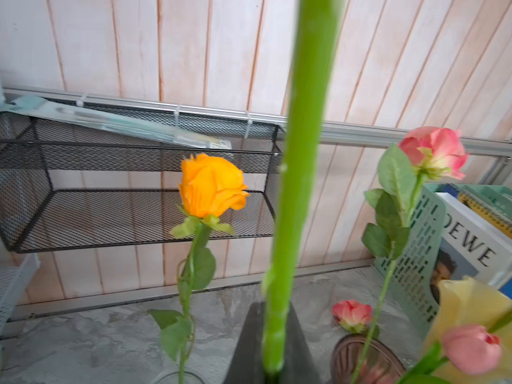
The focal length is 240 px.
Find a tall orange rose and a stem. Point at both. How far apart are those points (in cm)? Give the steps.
Tall orange rose: pixel (212, 185), depth ≈ 22.1 cm
Stem: pixel (297, 196), depth ≈ 5.7 cm
Gap in the image plane ≈ 5.9 cm
Depth gap = 22.1 − 5.7 = 16.4 cm
Distance = √(gap in the image plane² + depth gap²) = √(5.9² + 16.4²) = 17.4 cm
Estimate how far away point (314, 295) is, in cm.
59.0
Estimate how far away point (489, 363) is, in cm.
21.2
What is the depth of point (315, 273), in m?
0.646
